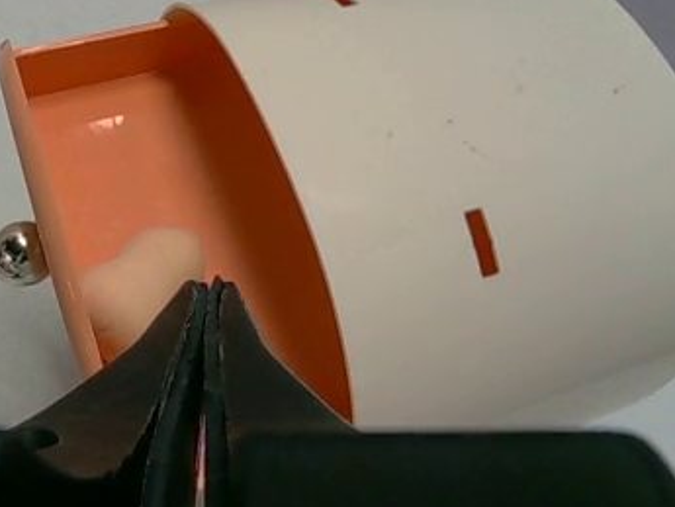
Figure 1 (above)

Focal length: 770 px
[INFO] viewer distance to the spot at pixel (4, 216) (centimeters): 48.2
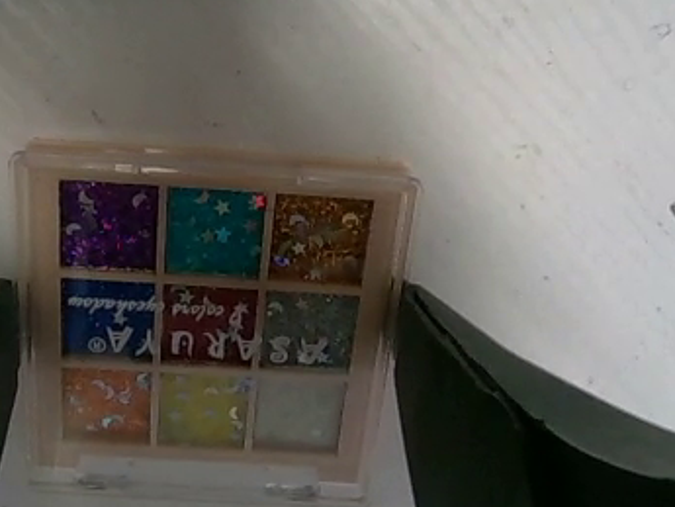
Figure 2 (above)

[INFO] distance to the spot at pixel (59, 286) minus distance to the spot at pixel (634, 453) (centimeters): 6.5
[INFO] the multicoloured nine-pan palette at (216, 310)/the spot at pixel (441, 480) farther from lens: multicoloured nine-pan palette at (216, 310)
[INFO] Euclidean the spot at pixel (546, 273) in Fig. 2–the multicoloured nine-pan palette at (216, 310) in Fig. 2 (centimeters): 6.4
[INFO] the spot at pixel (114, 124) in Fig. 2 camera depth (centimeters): 13.0
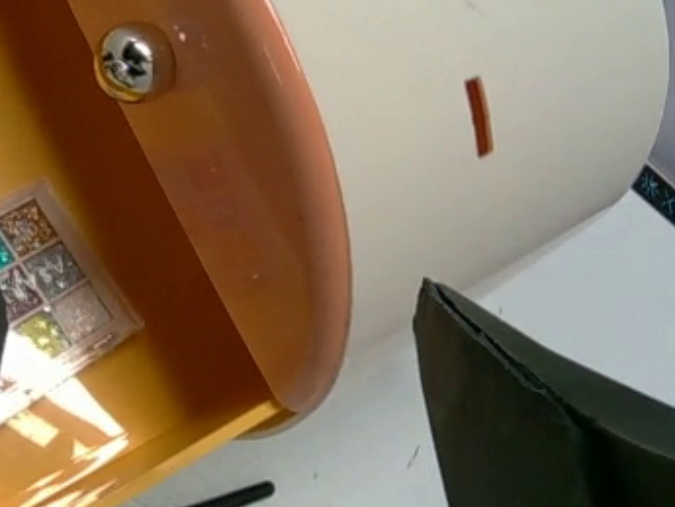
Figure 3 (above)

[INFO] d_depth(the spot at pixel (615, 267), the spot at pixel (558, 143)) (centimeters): 33.9
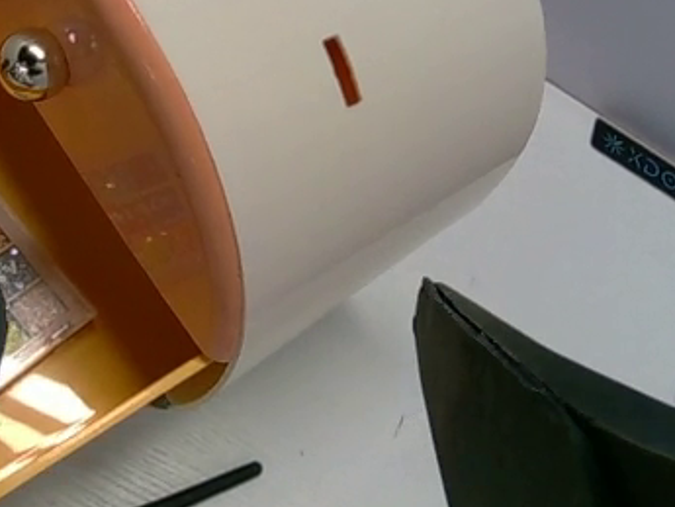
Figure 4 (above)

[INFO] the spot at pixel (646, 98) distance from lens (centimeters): 63.4
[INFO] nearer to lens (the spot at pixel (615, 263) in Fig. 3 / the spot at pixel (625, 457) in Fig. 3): spot at pixel (625, 457) in Fig. 3
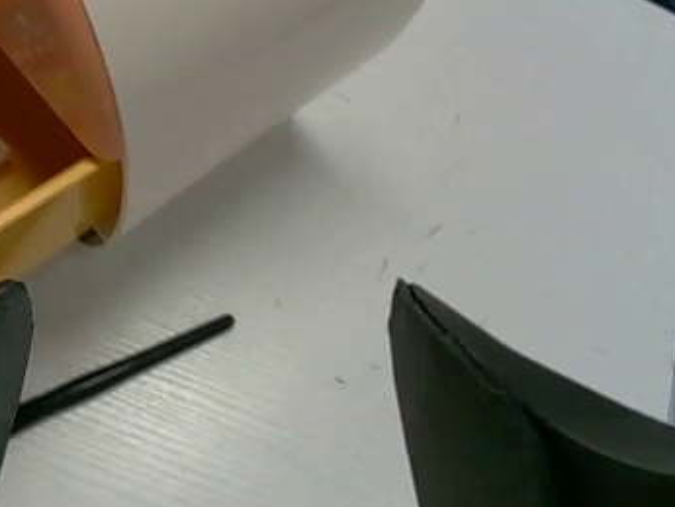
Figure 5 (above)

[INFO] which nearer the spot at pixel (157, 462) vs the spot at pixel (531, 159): spot at pixel (157, 462)
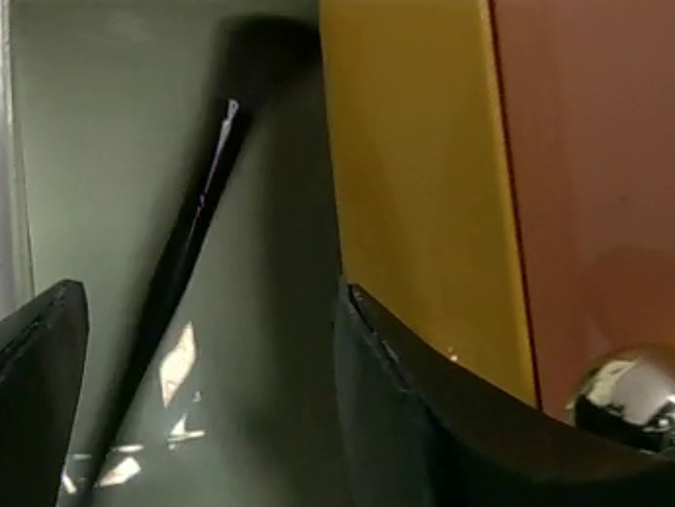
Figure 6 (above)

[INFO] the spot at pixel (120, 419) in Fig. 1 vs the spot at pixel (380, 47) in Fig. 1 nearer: spot at pixel (120, 419) in Fig. 1
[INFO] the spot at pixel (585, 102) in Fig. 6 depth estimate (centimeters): 13.2
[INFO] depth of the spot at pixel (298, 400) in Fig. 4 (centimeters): 45.2
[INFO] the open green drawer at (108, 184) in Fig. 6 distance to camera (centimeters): 24.4
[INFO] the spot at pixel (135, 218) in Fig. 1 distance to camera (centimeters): 30.4
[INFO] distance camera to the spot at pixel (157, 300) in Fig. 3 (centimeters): 30.1
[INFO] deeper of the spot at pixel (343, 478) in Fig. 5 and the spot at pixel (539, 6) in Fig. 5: spot at pixel (539, 6) in Fig. 5
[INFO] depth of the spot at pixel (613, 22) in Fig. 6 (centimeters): 12.6
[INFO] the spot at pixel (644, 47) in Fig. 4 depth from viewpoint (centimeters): 59.8
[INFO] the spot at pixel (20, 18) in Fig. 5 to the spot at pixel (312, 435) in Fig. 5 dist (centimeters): 26.2
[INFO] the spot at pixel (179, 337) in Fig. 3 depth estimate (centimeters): 30.2
